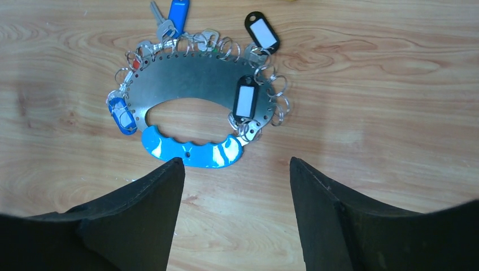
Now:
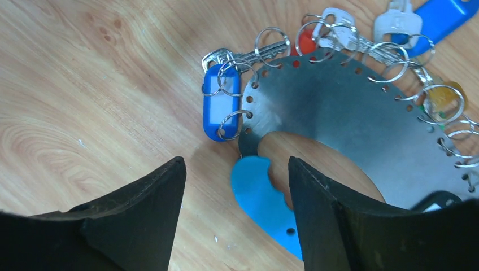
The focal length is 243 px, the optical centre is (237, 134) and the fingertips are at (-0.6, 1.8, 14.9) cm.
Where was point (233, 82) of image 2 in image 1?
[121, 103]
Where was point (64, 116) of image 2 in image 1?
[70, 171]
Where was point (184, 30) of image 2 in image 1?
[95, 97]
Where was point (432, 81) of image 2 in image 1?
[194, 36]
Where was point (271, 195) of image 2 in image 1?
[165, 141]
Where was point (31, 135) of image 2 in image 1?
[64, 190]
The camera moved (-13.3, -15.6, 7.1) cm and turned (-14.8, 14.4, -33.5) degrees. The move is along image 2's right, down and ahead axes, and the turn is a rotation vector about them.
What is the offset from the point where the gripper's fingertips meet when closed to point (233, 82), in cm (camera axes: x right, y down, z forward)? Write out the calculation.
In image 1: (121, 103)
Lens distortion: small
Without the rotation = (121, 103) rotated by (14.8, -14.4, 33.5) degrees = (88, -72)
Shift in y = -72 − 82 = -154 px
Pixels from centre = -72 − 134 = -206 px
Depth = (focal length × move down − pixels from centre × move ahead) / shift = (243 × (-15.6) − (-206) × 7.1) / (-154) = (-3790.8 − (-1462.6)) / (-154) = -2328.2 / (-154) = 15.1 cm
Right of the camera = (x − centre x) × depth / focal length = (233 − 237) × 15.1 / 243 = -0.2 cm
Down from the camera = (y − centre y) × depth / focal length = (82 − 134) × 15.1 / 243 = -3.2 cm
From the fingertips = (right, down, depth) − fingertips = (-0.2, -3.2, 15.1) − (-0.6, 1.8, 14.9) = (0.4, -5.0, 0.2) cm
Would closing now pinch that exact spot? no
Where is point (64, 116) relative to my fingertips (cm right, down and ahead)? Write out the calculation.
In image 1: (70, 171)
Lens distortion: small
Without the rotation = (70, 171) rotated by (14.8, -14.4, 33.5) degrees = (-21, -39)
Shift in y = -39 − 116 = -155 px
Pixels from centre = -39 − 134 = -173 px
Depth = (focal length × move down − pixels from centre × move ahead) / shift = (243 × (-15.6) − (-173) × 7.1) / (-155) = (-3790.8 − (-1228.3)) / (-155) = -2562.5 / (-155) = 16.5 cm
Right of the camera ≈ -11.9 cm
Down from the camera ≈ -1.2 cm
From the fingertips = (right, down, depth) − fingertips = (-11.9, -1.2, 16.5) − (-0.6, 1.8, 14.9) = (-11.3, -3.0, 1.6) cm
Would closing now pinch that exact spot? no
